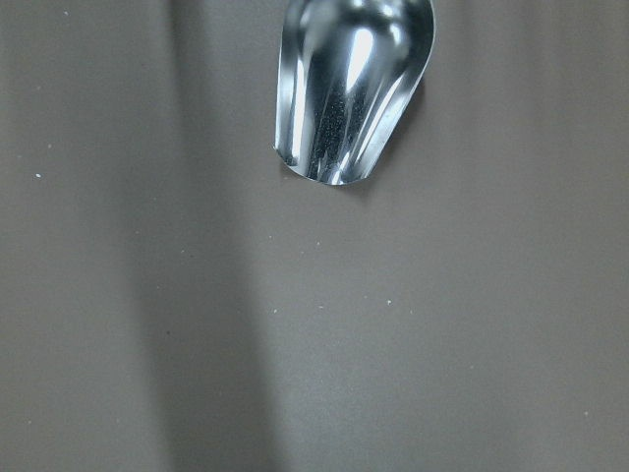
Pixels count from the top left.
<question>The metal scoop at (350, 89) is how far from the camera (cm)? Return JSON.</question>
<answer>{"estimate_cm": 30.3}</answer>
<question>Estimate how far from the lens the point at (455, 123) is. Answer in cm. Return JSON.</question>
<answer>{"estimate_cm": 32.9}</answer>
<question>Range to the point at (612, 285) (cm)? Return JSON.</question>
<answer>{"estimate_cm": 33.9}</answer>
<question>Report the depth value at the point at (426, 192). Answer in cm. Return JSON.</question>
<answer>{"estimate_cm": 33.3}</answer>
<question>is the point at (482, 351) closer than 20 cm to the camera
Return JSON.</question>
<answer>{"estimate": false}</answer>
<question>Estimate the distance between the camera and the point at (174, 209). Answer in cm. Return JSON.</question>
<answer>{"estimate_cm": 33.6}</answer>
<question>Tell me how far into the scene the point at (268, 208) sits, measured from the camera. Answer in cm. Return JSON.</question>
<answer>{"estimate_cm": 33.6}</answer>
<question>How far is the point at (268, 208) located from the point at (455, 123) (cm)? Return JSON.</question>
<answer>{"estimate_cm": 14.9}</answer>
